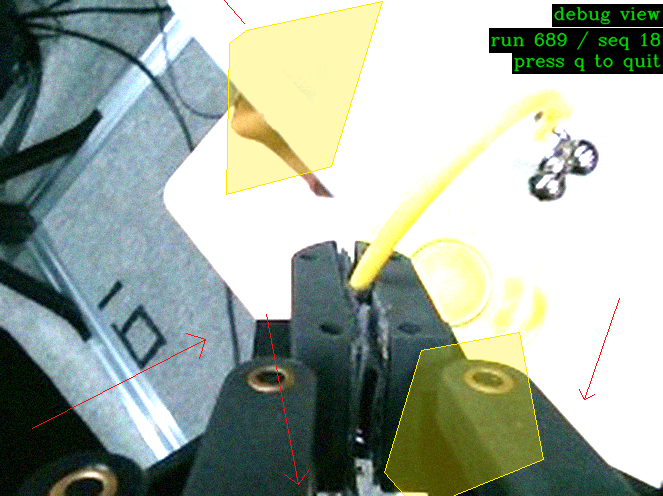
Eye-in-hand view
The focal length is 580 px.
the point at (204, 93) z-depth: 4 ft
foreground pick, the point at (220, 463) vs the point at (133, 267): the point at (220, 463)
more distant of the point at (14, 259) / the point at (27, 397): the point at (14, 259)
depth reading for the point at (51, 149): 5 ft
